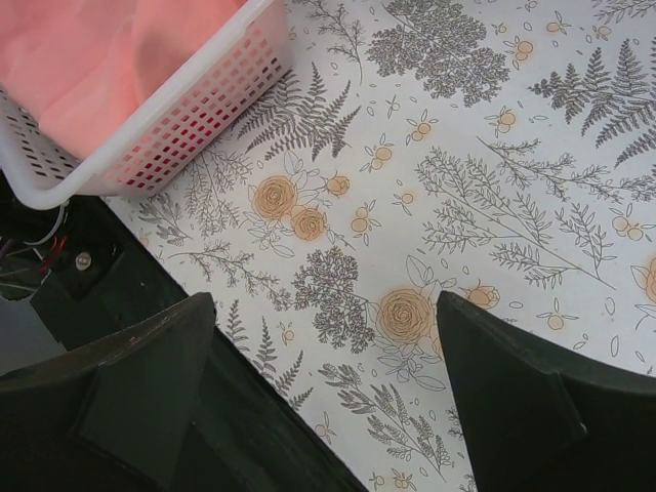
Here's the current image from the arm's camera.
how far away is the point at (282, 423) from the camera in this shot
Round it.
roughly 31cm
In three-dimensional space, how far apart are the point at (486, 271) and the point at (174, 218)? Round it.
roughly 27cm
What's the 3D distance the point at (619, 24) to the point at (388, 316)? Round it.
roughly 27cm
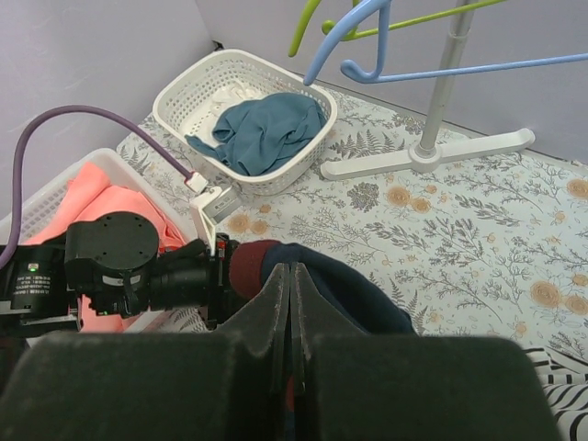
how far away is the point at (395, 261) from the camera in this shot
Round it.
roughly 58cm
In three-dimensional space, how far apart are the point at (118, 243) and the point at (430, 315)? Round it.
roughly 44cm
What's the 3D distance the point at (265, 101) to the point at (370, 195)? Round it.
roughly 28cm
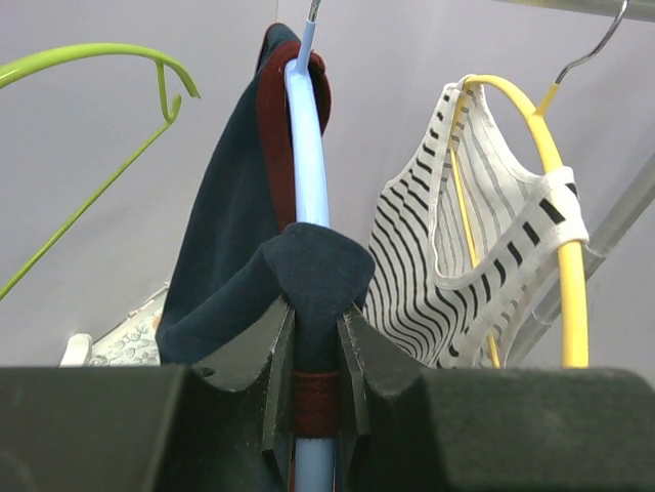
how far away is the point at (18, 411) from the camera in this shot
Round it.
roughly 3cm
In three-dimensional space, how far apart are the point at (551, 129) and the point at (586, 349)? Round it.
roughly 37cm
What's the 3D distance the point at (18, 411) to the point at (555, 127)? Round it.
roughly 55cm
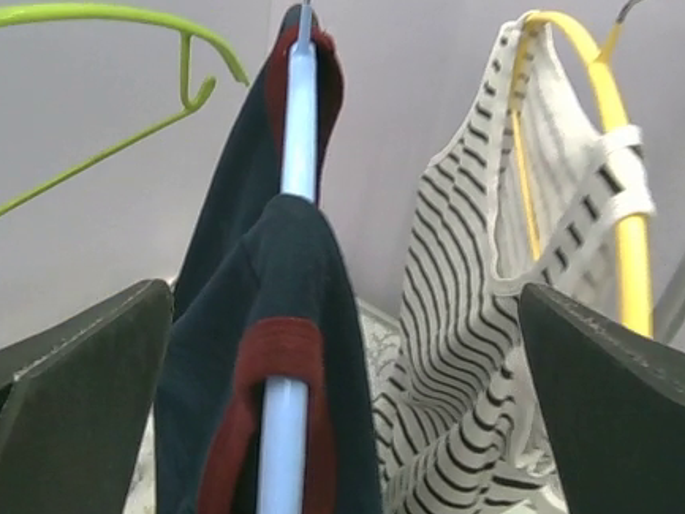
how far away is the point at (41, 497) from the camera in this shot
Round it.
roughly 9cm
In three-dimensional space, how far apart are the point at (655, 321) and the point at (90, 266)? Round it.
roughly 57cm
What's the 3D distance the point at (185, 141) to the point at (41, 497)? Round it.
roughly 68cm
